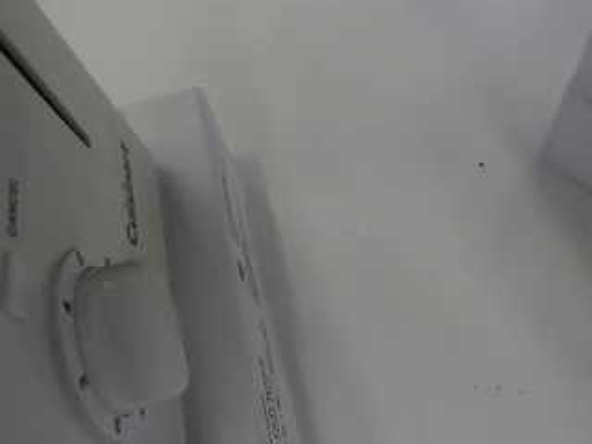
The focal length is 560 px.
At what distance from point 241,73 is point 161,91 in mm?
51

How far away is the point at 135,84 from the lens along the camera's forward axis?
0.36 metres

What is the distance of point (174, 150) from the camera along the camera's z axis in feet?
0.85

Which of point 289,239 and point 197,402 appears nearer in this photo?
point 197,402

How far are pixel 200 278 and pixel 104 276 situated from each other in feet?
0.28

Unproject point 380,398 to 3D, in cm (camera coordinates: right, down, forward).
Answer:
(3.5, 7.6, 24.2)

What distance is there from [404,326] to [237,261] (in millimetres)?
82

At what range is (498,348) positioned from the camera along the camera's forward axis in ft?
0.80

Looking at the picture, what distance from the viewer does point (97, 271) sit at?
0.483 ft

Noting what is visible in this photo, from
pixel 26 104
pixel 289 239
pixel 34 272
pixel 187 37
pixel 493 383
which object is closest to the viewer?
pixel 34 272

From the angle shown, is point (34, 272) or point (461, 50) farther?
point (461, 50)

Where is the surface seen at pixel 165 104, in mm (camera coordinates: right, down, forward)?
(-64, -57, 272)

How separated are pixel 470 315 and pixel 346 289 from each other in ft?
0.19

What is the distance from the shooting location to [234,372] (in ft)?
0.69

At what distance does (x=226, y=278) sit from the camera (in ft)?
0.75

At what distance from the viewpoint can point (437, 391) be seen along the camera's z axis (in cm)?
24.0

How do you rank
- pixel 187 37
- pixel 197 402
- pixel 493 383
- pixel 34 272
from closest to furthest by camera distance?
pixel 34 272 → pixel 197 402 → pixel 493 383 → pixel 187 37

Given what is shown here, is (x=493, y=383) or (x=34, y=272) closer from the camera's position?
(x=34, y=272)

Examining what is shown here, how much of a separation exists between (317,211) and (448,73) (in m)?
0.12

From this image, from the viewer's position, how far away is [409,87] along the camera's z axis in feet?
1.06

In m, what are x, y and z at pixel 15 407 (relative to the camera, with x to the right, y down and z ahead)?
(-0.055, 0.036, 0.110)

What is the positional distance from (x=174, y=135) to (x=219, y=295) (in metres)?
0.08

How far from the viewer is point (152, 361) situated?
14.5 centimetres
